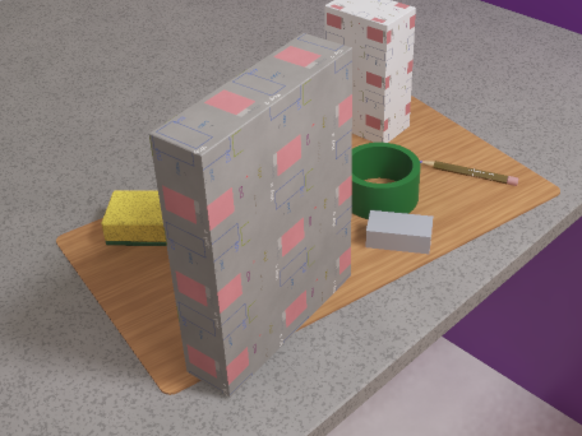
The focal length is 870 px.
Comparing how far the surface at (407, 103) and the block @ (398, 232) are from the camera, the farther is the surface at (407, 103).
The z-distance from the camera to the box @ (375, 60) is 1068 mm.
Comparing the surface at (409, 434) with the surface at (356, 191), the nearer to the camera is the surface at (356, 191).
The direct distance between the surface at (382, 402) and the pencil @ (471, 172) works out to 913 mm.
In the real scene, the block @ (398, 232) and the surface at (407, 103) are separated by 250 mm, point to point.
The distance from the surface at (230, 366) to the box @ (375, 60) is 456 mm.
